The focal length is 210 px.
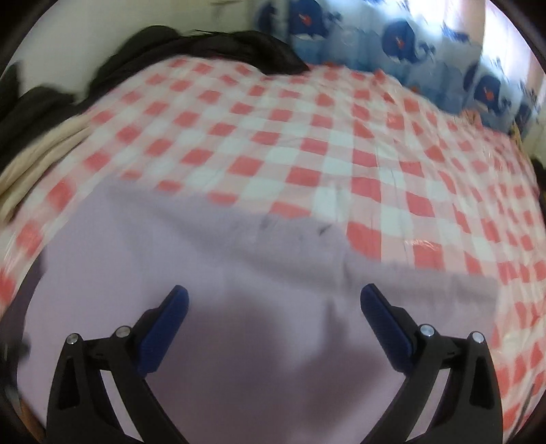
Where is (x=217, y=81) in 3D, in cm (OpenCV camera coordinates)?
(-17.4, -46.1, 51.8)

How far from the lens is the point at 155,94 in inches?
17.45

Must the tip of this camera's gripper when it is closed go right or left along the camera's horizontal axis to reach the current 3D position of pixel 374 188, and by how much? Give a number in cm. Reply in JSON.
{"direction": "right", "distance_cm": 16.7}

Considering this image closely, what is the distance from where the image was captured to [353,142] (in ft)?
1.356

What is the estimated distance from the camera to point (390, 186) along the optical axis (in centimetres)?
32.6

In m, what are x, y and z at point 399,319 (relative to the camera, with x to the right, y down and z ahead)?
(0.055, 0.039, 0.074)

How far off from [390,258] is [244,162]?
0.893 ft

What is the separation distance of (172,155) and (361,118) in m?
0.480

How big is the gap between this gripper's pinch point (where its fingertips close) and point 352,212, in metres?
0.196

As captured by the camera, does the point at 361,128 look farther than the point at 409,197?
Yes

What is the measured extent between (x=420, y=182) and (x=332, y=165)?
0.628 ft

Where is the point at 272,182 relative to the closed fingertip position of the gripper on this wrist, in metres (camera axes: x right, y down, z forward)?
(-0.004, -0.105, 0.176)

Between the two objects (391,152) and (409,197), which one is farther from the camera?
(391,152)

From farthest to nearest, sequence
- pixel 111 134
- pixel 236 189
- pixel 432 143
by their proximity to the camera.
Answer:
pixel 432 143, pixel 111 134, pixel 236 189

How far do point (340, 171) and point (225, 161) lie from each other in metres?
0.199

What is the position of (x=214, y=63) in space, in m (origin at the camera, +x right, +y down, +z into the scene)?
(-0.202, -0.565, 0.531)

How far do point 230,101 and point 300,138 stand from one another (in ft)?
0.897

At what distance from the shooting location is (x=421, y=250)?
0.251 metres

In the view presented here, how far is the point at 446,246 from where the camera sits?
25.0cm

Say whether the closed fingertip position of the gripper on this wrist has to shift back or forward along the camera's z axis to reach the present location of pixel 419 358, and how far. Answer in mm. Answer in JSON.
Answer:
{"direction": "back", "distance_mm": 80}

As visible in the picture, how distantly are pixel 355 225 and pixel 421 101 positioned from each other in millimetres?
629

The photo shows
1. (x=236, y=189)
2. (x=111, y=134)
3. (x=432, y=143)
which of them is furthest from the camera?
(x=432, y=143)

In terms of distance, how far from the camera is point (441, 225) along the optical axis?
27.5 cm

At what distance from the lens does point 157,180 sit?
30.6 centimetres

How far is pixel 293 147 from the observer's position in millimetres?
377

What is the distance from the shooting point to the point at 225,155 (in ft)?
1.182

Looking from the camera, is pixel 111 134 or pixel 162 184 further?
pixel 111 134
